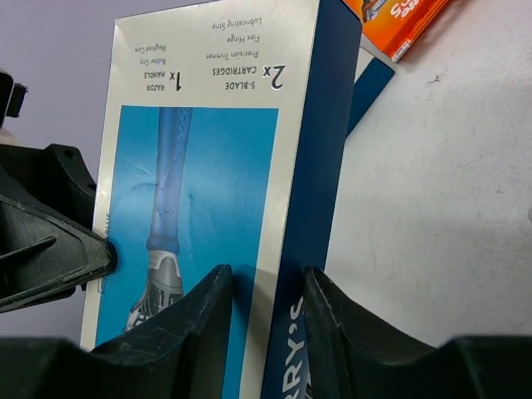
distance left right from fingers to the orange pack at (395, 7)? That's 13.0 centimeters to the right.
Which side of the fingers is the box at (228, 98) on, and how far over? I'd say 1.2 centimeters to the left.
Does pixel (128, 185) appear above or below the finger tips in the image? In the image, pixel (128, 185) is above the finger tips.
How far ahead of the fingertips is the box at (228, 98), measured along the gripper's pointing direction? The box at (228, 98) is 4.7 centimeters ahead.
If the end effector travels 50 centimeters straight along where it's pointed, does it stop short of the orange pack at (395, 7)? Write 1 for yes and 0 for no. 0
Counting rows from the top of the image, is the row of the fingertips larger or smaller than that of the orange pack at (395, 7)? The row number is larger for the fingertips.
